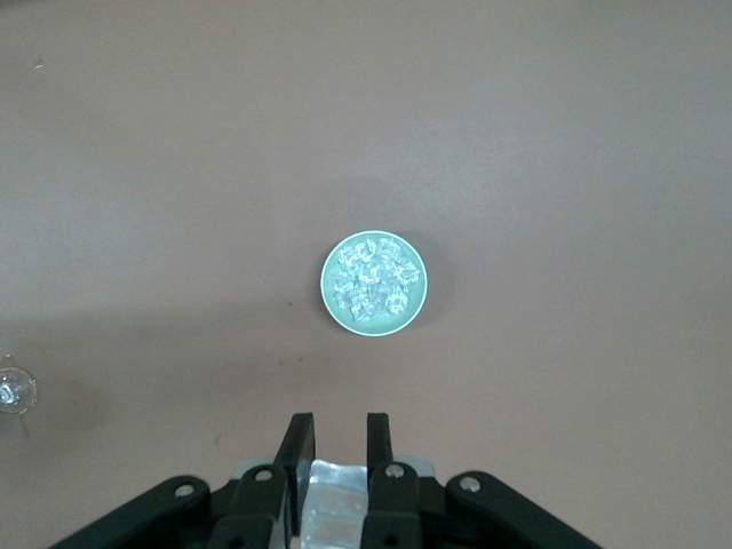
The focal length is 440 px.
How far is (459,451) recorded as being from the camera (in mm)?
628

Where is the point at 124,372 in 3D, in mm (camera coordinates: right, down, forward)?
(-347, 136, 623)

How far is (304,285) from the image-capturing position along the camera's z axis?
1.991ft

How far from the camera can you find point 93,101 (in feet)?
1.923

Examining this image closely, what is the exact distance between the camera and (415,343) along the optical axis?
612 millimetres

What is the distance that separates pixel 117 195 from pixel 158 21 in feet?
0.770

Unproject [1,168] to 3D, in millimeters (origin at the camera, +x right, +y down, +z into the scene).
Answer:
(-499, -147, 597)

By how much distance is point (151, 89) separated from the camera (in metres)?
0.584

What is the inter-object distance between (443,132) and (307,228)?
8.71 inches

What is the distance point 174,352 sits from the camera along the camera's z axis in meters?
0.619

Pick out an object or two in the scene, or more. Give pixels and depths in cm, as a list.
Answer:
- pale green bowl [329, 300]: 57.3 cm
- ice [372, 283]: 57.5 cm

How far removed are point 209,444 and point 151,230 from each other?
0.313 metres

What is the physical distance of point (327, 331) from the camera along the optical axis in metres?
0.613

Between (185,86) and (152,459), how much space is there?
52.5 cm

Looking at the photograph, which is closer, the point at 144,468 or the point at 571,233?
the point at 571,233

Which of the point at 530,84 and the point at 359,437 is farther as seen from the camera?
the point at 359,437

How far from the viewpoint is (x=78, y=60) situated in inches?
22.88
